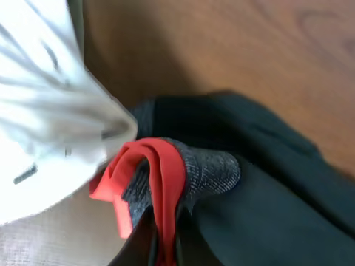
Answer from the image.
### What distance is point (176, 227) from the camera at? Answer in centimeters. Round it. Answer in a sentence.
Point (176, 227) lies at roughly 7 cm from the camera.

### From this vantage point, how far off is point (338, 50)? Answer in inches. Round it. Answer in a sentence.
The z-distance from the camera to point (338, 50) is 15 in.

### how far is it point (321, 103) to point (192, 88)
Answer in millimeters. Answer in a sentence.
distance from point (321, 103) to point (192, 88) is roughly 206 mm

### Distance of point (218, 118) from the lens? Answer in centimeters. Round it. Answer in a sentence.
The estimated depth of point (218, 118) from the camera is 28 cm.

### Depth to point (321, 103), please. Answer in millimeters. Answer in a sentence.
In this image, the depth of point (321, 103) is roughly 358 mm.

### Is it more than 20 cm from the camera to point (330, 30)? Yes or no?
Yes.

